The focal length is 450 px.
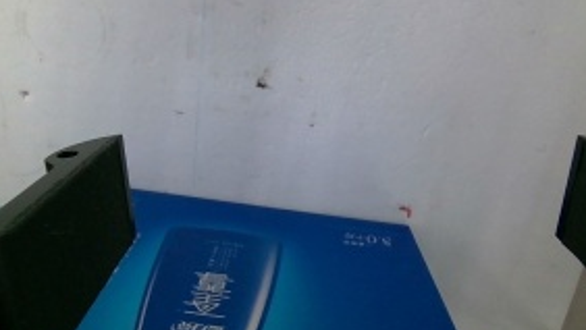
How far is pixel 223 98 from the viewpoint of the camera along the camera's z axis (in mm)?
298

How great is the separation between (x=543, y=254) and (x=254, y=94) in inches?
9.69

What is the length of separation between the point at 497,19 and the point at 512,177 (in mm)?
111

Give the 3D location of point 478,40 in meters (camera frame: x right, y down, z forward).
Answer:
(0.120, -0.080, 0.283)

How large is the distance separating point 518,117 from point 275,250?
0.611ft

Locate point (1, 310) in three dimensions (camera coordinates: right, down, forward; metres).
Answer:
(-0.040, 0.020, 0.063)

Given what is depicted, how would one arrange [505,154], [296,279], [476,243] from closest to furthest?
1. [296,279]
2. [505,154]
3. [476,243]

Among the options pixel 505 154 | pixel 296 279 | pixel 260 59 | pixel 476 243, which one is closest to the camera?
pixel 296 279

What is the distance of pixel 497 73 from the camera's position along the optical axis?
291 mm

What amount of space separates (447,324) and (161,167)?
0.205m

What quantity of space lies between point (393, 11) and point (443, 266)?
19.1 cm

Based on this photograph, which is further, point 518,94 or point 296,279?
point 518,94

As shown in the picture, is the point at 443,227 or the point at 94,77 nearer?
the point at 94,77

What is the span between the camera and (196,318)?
204 millimetres

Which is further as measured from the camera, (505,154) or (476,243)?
(476,243)

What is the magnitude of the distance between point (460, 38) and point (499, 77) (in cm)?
3.9

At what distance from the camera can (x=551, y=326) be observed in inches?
14.17

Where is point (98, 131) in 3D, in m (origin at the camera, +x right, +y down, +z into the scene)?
(-0.130, -0.023, 0.306)

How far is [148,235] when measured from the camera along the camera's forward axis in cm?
26.3

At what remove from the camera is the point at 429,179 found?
0.317 m

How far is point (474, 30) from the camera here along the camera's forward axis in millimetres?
281

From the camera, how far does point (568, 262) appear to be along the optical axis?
340mm

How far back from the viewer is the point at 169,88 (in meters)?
0.295
